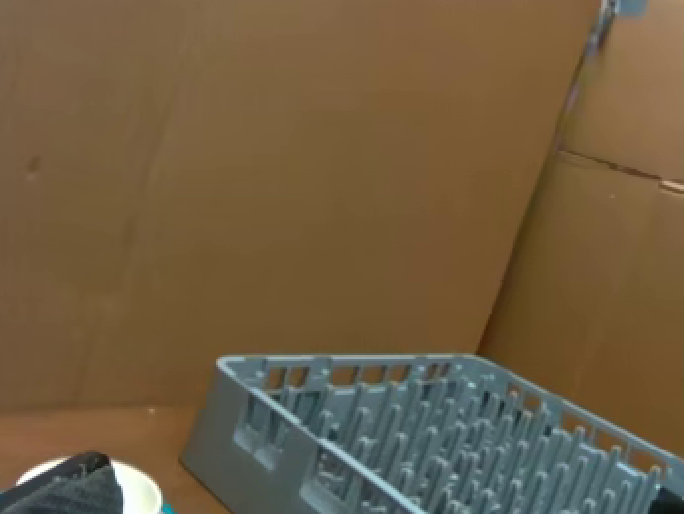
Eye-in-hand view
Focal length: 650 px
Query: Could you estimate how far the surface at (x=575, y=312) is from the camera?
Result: about 1047 millimetres
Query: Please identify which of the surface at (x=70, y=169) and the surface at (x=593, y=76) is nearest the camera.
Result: the surface at (x=70, y=169)
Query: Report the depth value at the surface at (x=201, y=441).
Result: about 632 millimetres
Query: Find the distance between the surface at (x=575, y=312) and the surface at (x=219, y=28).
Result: about 723 millimetres
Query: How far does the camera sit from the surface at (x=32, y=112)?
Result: about 576 millimetres
